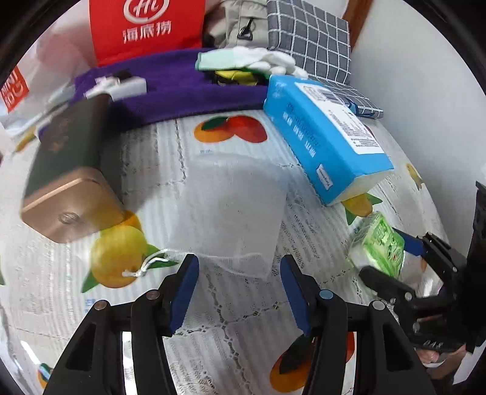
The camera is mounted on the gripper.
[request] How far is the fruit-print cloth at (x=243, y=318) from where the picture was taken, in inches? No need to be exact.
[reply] I'd say 5 in.
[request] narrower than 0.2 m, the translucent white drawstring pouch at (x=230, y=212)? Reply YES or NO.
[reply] YES
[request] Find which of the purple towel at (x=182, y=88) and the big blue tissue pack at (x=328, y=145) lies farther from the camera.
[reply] The purple towel is farther.
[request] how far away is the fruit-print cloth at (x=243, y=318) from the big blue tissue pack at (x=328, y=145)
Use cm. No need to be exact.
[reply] They're about 15 cm apart.
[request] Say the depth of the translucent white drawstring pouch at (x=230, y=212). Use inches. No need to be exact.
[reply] Maybe 6 in.
